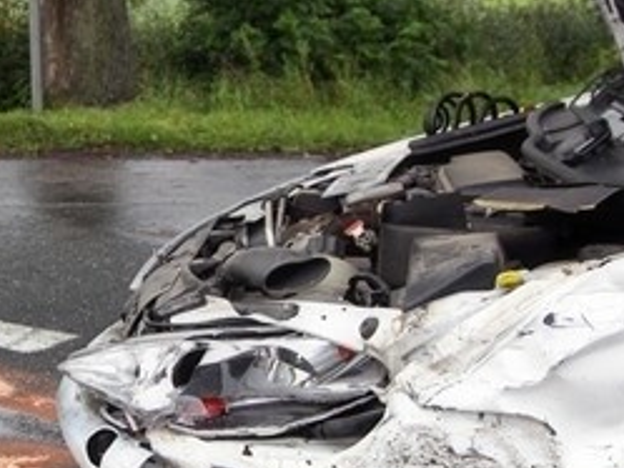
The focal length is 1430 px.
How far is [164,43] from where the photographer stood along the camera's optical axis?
1321 cm

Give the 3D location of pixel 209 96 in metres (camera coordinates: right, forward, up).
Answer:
(-0.89, 12.39, 1.18)

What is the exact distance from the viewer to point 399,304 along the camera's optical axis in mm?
2835

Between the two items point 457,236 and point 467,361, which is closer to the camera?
point 467,361

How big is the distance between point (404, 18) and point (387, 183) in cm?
959

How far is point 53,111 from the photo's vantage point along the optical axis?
1158 cm

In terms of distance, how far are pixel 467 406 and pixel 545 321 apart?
0.19m

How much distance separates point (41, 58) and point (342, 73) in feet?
8.59

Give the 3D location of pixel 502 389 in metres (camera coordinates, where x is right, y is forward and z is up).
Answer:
(0.30, 2.33, -0.25)

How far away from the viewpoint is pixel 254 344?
2725mm

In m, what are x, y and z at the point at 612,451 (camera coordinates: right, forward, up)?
(0.47, 2.29, -0.34)

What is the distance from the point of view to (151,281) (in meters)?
3.40

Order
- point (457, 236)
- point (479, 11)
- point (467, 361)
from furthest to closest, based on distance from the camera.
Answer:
point (479, 11) > point (457, 236) > point (467, 361)

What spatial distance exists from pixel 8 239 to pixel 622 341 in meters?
5.68

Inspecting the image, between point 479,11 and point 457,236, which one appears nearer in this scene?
point 457,236

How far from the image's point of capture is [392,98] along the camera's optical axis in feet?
40.3

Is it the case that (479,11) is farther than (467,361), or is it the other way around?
(479,11)

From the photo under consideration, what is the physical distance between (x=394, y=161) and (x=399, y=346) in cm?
140

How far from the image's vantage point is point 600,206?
302cm

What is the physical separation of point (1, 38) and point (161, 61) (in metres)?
1.49

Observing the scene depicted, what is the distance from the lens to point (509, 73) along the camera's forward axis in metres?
13.5

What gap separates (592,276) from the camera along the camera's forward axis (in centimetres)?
245

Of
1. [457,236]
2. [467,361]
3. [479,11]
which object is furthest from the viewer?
[479,11]
